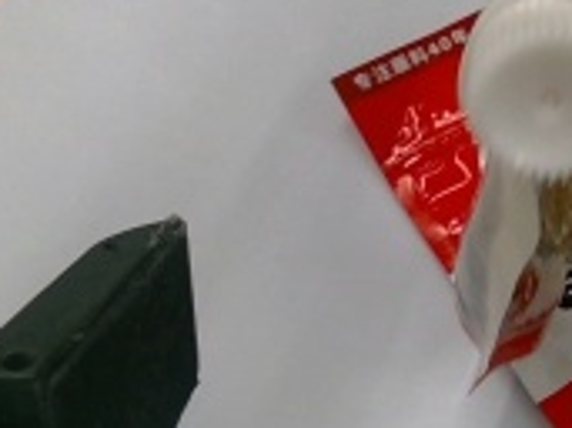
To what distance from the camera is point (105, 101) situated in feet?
1.191

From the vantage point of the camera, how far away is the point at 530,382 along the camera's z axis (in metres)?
0.235

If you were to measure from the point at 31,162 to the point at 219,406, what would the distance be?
156 millimetres

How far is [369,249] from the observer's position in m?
0.285

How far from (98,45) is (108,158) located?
0.244 ft

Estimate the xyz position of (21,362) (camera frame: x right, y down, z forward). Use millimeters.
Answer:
(-24, 14, 71)

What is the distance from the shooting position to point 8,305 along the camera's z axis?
31.6 cm

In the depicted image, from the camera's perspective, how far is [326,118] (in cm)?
32.4

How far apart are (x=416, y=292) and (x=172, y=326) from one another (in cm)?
18.9

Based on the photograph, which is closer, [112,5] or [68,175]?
[68,175]

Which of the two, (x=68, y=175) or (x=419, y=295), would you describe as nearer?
(x=419, y=295)

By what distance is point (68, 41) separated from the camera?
393 millimetres

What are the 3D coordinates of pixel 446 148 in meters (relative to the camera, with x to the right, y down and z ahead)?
(0.067, -0.027, 0.294)

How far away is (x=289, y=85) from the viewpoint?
0.339 metres

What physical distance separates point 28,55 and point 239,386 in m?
0.222

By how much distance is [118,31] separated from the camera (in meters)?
0.388

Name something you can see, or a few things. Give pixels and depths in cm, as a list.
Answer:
- cap (543, 75): 8.5 cm

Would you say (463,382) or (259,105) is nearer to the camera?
(463,382)
